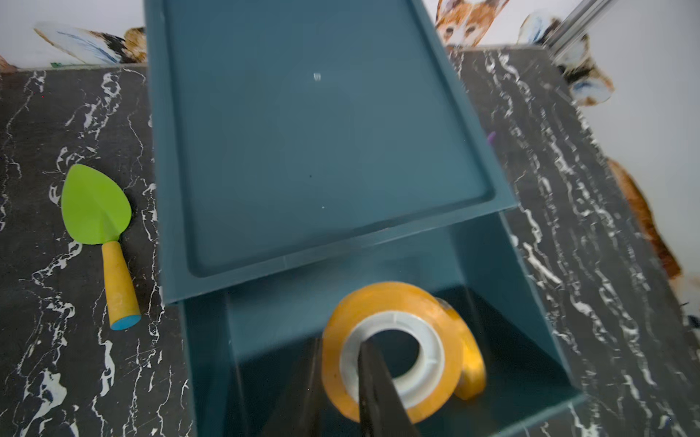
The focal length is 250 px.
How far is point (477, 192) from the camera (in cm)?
13.9
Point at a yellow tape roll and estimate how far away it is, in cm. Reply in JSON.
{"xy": [387, 305], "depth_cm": 9.4}
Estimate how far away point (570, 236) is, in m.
0.399
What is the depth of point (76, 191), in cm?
31.0
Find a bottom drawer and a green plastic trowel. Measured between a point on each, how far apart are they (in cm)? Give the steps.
Bottom drawer: at (467, 274), depth ≈ 19.4 cm
Green plastic trowel: at (96, 208), depth ≈ 31.3 cm
Difference in the image plane ≈ 41.8 cm
Depth difference = 31.3 - 19.4 = 11.9 cm
Distance = sqrt(difference in the image plane^2 + depth difference^2) = sqrt(41.8^2 + 11.9^2) = 43.5 cm
